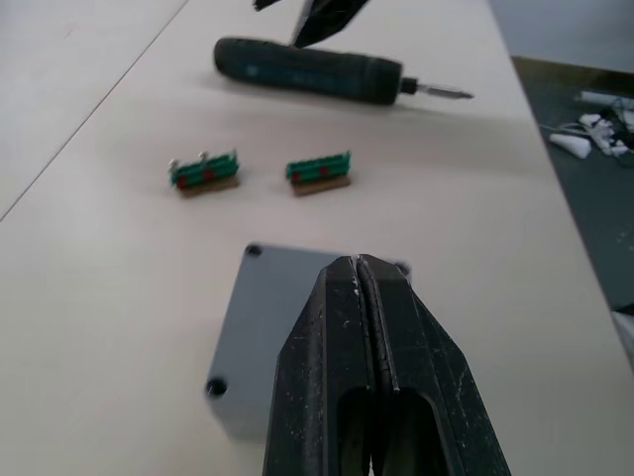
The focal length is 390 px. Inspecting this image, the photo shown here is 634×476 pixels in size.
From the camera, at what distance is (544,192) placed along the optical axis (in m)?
0.272

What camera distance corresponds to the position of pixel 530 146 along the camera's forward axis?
30.4 centimetres

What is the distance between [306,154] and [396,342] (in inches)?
9.32

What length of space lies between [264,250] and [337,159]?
0.378 ft

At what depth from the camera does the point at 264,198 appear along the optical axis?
0.257 metres

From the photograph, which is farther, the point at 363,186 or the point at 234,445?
the point at 363,186

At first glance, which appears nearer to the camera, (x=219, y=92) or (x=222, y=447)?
(x=222, y=447)

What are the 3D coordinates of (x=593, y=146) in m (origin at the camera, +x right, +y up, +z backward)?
(0.902, 0.294, -1.242)

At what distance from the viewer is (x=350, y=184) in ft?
0.877

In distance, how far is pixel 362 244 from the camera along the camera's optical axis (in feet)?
0.768

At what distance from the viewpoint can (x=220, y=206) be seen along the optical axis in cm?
25.1

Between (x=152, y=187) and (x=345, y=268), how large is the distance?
0.216 m

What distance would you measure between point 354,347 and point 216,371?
8.7 cm

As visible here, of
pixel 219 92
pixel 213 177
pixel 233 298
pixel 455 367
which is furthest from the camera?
pixel 219 92

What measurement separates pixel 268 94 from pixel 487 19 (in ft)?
0.959

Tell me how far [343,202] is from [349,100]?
0.118 m

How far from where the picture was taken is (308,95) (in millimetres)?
331

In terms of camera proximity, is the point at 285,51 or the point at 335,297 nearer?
the point at 335,297

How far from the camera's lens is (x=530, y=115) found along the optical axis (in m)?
0.329

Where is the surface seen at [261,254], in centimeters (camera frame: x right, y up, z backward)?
(-2.3, -0.7, -16.6)

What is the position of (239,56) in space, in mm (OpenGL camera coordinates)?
(-63, 148, -316)

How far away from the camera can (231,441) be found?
15.9cm

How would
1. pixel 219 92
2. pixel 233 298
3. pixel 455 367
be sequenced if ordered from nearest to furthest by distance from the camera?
pixel 455 367 → pixel 233 298 → pixel 219 92
